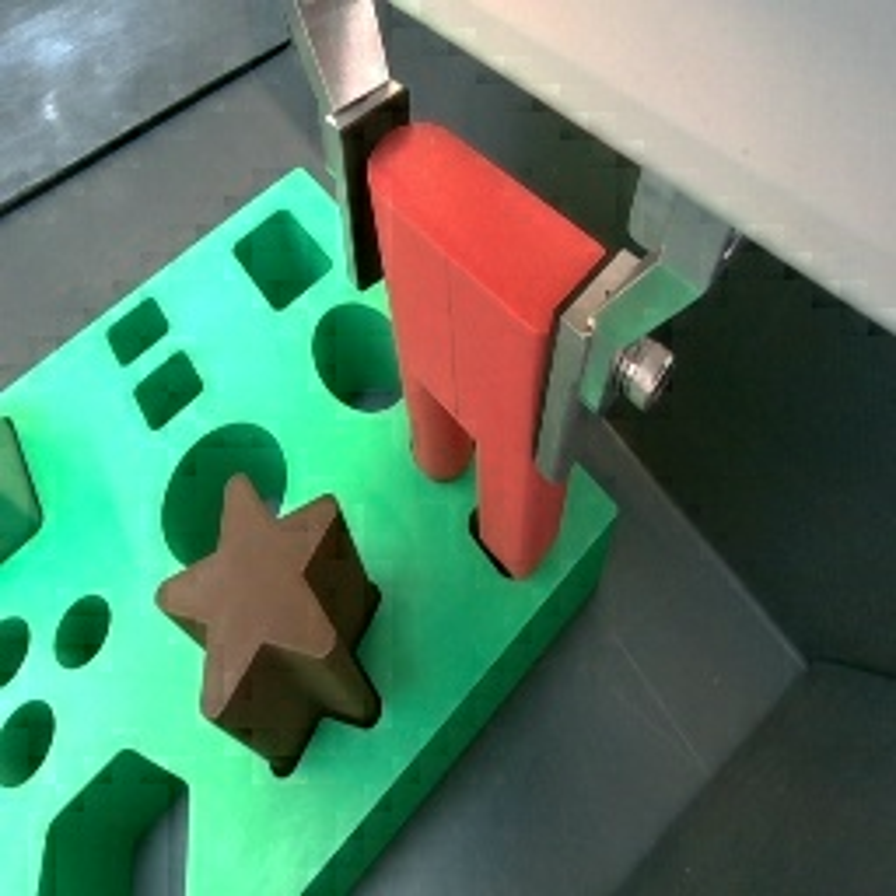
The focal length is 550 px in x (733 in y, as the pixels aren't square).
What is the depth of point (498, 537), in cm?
17.8
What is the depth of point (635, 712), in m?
0.218
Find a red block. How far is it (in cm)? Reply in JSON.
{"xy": [481, 271], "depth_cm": 11.6}
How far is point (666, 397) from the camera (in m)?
0.242
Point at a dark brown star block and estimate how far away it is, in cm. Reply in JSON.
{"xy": [281, 610], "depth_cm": 14.8}
